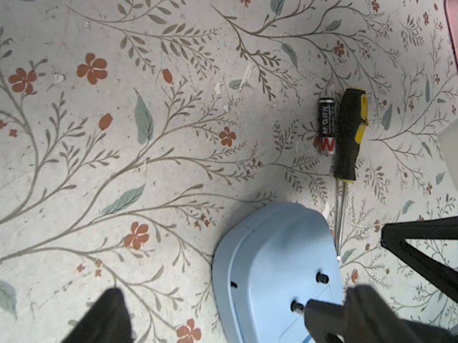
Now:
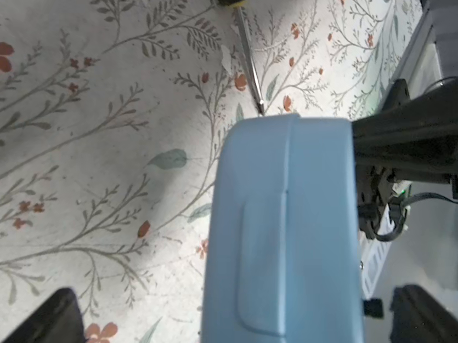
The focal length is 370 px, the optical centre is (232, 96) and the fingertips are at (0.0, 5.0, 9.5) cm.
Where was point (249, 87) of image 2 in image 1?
[334, 241]
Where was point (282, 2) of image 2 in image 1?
[374, 200]
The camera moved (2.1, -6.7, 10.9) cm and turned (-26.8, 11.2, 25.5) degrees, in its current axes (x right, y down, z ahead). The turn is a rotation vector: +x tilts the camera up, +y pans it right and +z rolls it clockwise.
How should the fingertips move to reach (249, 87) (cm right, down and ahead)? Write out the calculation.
Match in image 1: (334, 241)
Lens distortion: small, but non-square pixels can throw off triangulation
Depth by eye ≈ 24.7 cm
Right of the camera = (x - centre x) · depth / focal length = (249 - 232) · 24.7 / 370 = 1.1 cm
Down from the camera = (y - centre y) · depth / focal length = (87 - 96) · 24.7 / 370 = -0.6 cm
From the fingertips = (right, down, depth) - fingertips = (1.1, -0.6, 24.7) - (0.0, 5.0, 9.5) = (1.1, -5.6, 15.2) cm
Between the fingers? no
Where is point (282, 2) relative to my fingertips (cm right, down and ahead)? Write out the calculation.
Match in image 1: (374, 200)
Lens distortion: small, but non-square pixels can throw off triangulation
Depth by eye ≈ 28.1 cm
Right of the camera ≈ 3.8 cm
Down from the camera ≈ -6.7 cm
From the fingertips = (right, down, depth) - fingertips = (3.8, -6.7, 28.1) - (0.0, 5.0, 9.5) = (3.8, -11.7, 18.6) cm
Between the fingers? no
